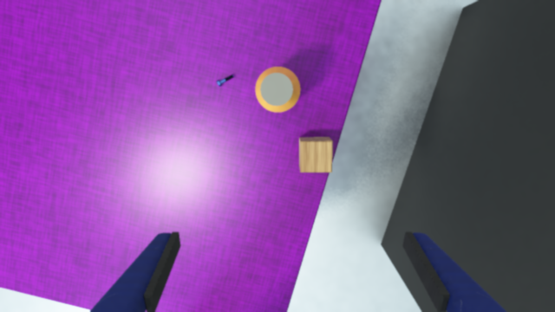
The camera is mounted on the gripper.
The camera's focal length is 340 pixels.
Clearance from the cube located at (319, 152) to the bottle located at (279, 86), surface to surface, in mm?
44 mm
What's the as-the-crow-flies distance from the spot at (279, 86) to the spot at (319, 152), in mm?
133 mm
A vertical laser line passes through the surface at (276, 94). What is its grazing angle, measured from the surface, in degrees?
90 degrees
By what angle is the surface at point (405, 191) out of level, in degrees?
90 degrees
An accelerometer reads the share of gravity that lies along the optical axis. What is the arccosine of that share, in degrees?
11 degrees
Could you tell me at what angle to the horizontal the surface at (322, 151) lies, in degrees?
0 degrees
